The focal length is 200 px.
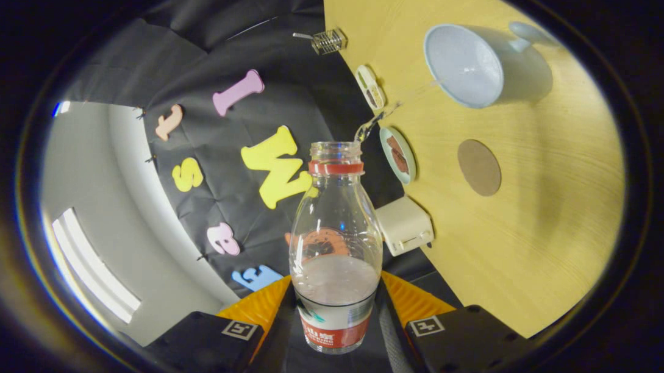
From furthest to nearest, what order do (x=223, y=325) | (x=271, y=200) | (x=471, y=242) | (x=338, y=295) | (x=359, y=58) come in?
(x=271, y=200) → (x=359, y=58) → (x=471, y=242) → (x=338, y=295) → (x=223, y=325)

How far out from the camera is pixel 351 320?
100mm

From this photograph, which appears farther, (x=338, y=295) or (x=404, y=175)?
(x=404, y=175)

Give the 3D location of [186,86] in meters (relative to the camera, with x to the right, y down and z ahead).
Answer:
(-0.852, -0.688, 0.787)

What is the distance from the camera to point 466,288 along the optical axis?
0.387 m

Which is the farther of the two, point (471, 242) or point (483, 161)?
point (471, 242)

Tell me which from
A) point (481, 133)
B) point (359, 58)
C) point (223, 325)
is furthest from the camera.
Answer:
point (359, 58)

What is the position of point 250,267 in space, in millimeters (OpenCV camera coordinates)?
(-522, 584, 1099)

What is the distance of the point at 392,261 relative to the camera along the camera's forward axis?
88.7cm

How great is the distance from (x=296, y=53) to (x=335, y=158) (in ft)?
3.119

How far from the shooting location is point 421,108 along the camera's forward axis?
35.3 centimetres

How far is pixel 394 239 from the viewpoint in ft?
1.795

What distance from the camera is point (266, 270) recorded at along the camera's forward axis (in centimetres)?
108.8

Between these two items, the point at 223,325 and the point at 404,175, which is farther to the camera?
the point at 404,175

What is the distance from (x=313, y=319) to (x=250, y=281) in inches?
52.83

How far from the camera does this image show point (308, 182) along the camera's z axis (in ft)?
2.889

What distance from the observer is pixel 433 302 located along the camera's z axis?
82 millimetres

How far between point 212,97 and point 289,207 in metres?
0.792

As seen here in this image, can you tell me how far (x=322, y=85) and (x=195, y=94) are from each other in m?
0.728

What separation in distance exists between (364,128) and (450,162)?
49.8 centimetres

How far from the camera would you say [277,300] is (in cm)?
9.4

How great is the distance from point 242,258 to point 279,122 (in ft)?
3.080

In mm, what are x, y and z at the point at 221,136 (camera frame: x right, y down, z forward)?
(-560, -298, 873)
